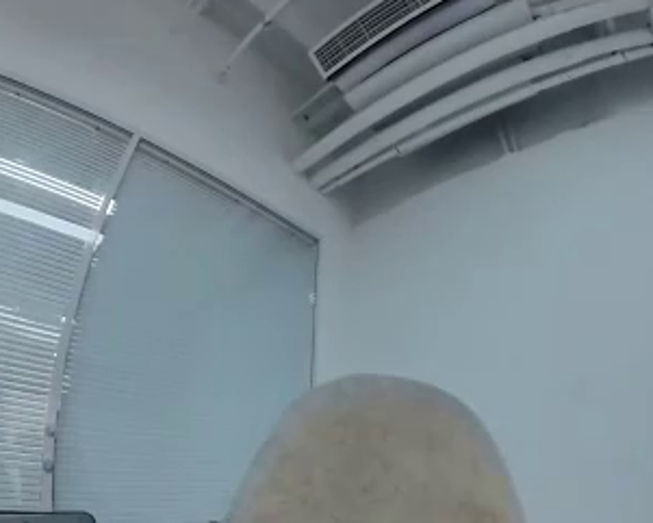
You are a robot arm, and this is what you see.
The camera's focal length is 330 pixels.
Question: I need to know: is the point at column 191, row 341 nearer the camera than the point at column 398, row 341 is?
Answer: Yep

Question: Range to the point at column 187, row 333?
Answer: 124 centimeters

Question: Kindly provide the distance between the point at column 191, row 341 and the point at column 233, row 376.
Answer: 22 centimeters

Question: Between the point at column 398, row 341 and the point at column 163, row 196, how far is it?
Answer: 128 centimeters

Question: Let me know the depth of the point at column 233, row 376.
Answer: 130 centimeters

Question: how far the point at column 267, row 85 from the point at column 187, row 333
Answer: 170 centimeters

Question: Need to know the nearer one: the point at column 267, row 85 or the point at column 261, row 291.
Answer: The point at column 261, row 291

